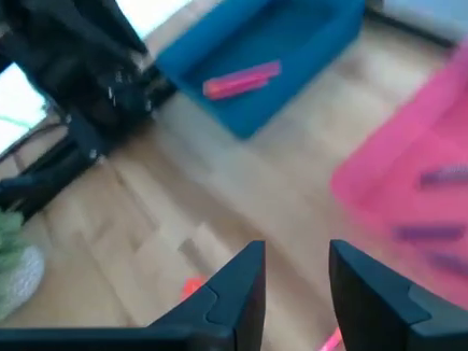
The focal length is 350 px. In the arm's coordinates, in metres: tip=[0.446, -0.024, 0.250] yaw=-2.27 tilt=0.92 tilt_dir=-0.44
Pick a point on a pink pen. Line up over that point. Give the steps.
Pink pen: at (329, 349)
Spot straight below the gripper: (370, 346)
Error right in the picture ≈ -0.036 m
Error up in the picture ≈ -0.002 m
Picture right, in the arm's axes = (cos(yaw), sin(yaw)) = (cos(-2.27), sin(-2.27)) = (-0.644, -0.765)
Picture up, in the arm's axes = (-sin(yaw), cos(yaw)) = (0.765, -0.644)
Move = error right · picture right + error up · picture up = -0.036 · (-0.644, -0.765) + (-0.002) · (0.765, -0.644) = (0.022, 0.029) m
Target = tip + move = (0.446, -0.024) + (0.022, 0.029) = (0.468, 0.005) m
Distance to move = √(0.022² + 0.029²) = 0.036 m
Lined up to begin with (within 0.02 m)? 0.036 ≥ 0.02, so no
